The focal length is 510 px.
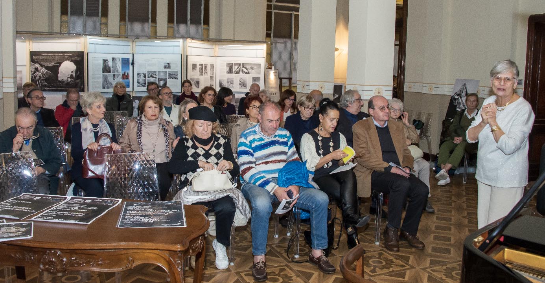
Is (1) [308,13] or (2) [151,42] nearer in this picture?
(1) [308,13]

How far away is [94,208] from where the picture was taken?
3.18m

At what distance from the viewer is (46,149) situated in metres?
4.95

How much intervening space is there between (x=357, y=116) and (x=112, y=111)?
4953 millimetres

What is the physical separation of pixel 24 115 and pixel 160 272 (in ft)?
6.20

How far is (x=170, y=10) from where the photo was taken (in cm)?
1385

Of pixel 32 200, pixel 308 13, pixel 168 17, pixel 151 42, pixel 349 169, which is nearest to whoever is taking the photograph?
pixel 32 200

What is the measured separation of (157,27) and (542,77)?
9.39 meters

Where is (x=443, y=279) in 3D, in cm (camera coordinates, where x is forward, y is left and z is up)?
(434, -145, -117)

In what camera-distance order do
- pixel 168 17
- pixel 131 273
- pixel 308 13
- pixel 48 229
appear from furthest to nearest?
pixel 168 17 > pixel 308 13 > pixel 131 273 > pixel 48 229

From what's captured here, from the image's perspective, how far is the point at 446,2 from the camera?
9.97m

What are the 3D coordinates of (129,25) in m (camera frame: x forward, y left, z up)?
(13.57, 3.78, 3.07)

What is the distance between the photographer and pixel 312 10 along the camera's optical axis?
9.25m

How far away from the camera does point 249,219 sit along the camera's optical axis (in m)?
6.02

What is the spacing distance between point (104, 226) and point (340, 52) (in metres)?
13.8

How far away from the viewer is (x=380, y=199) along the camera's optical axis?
5.33m

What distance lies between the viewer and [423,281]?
429cm

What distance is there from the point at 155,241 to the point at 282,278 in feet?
6.17

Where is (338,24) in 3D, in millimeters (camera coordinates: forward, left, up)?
(15828, -2037, 3617)

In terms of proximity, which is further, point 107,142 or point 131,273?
point 107,142

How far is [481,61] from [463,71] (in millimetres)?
463

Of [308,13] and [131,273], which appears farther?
[308,13]

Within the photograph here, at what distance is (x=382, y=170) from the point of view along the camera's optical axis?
530 centimetres
